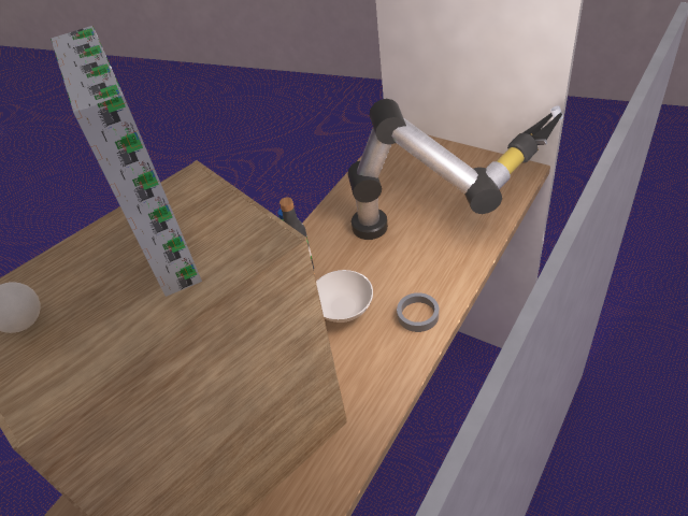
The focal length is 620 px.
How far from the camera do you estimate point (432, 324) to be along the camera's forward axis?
1409mm

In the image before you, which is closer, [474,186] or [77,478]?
[77,478]

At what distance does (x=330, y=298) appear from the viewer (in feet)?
4.936

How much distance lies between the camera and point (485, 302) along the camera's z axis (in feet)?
7.615

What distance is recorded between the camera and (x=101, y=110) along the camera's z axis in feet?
2.128

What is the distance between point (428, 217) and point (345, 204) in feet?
0.775

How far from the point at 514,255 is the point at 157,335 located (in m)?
1.505

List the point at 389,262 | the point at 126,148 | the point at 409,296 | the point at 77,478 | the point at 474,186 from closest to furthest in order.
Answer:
the point at 126,148, the point at 77,478, the point at 474,186, the point at 409,296, the point at 389,262

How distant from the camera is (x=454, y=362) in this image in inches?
96.02

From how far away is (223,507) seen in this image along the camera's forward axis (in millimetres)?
1099

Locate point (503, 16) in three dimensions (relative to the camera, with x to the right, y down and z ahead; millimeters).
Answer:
(391, -592, 1530)

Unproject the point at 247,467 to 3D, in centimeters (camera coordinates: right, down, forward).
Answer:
(-16.8, 36.5, 109.0)

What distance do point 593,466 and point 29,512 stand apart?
77.59 inches

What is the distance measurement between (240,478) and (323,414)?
7.60 inches

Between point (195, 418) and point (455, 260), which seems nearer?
point (195, 418)

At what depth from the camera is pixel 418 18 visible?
5.447 feet

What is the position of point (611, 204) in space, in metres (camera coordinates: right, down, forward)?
(0.513, -0.102, 1.199)

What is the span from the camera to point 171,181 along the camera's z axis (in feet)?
3.370

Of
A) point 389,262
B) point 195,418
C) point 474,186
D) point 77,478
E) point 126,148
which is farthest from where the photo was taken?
point 389,262

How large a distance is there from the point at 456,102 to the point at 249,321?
112.7 cm

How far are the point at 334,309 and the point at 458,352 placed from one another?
1.125 m

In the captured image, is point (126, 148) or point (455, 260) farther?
point (455, 260)

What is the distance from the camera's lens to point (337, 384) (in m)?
1.169
